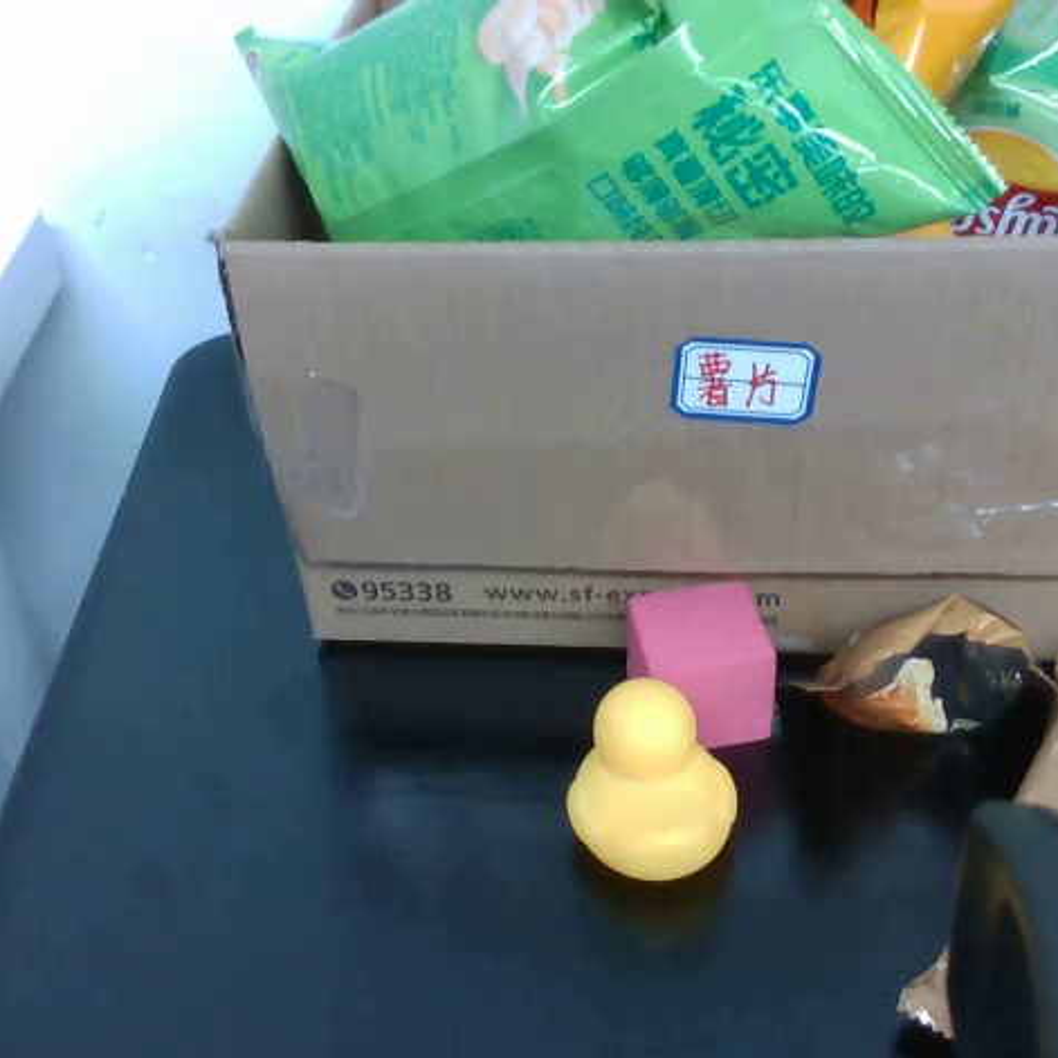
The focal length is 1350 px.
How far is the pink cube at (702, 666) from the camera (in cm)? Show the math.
True size ≈ 4.3 cm
Edges: (627, 666), (776, 666)
Apparent size = 776 − 627 = 149 px
Depth = focal length × true size ÷ apparent size = 1350 × 4.3 ÷ 149 = 39.0 cm
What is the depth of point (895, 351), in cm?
34.5
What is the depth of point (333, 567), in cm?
42.0
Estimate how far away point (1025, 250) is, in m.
0.325
